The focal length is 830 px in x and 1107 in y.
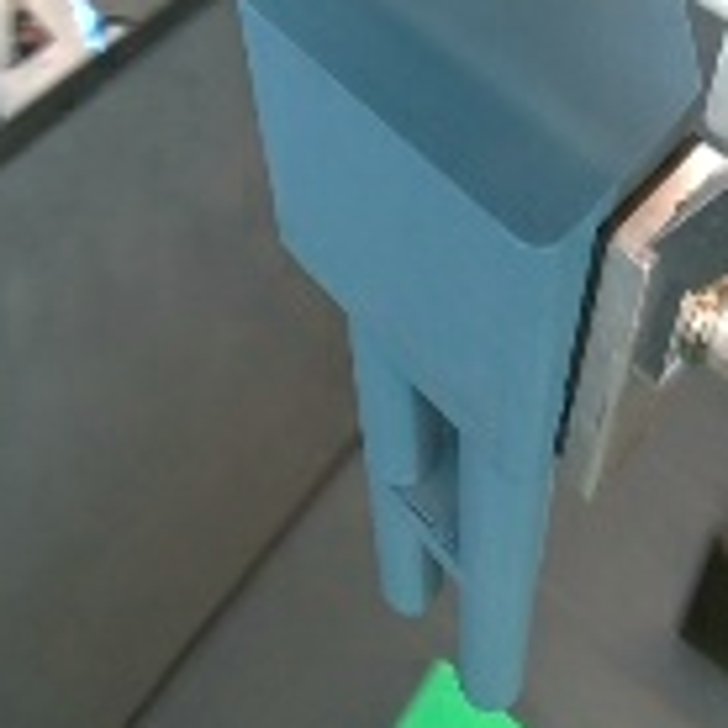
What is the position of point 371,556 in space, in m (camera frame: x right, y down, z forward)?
(0.005, 0.086, 0.486)

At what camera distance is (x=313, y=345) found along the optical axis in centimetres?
51.3

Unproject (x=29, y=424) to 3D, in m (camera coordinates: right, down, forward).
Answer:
(-0.168, 0.023, 0.419)

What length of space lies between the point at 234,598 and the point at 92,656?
8.4 centimetres

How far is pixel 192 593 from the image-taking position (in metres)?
0.46

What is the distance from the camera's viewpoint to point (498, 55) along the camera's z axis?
0.13 m

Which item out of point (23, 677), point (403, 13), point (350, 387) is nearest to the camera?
point (403, 13)

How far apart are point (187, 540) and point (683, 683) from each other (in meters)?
0.28

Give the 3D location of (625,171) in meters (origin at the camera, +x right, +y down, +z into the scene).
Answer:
(0.038, -0.021, 0.121)

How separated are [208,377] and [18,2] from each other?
0.25m

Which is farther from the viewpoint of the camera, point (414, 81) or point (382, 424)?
point (382, 424)

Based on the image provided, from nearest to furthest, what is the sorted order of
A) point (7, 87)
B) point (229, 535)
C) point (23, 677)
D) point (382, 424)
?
point (382, 424), point (23, 677), point (229, 535), point (7, 87)

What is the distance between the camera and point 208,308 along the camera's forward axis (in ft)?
1.56

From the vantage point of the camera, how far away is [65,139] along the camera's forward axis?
442mm

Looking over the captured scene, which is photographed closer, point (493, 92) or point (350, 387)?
point (493, 92)

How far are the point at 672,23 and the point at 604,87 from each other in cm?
1.6

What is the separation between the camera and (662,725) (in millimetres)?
420

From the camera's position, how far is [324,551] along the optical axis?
0.49 metres

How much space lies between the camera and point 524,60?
0.439 ft

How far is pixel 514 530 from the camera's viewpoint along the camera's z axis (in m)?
0.17

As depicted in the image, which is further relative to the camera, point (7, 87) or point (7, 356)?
point (7, 87)

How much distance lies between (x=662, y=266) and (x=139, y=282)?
0.38 m

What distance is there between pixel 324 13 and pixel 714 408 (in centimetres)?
46.0
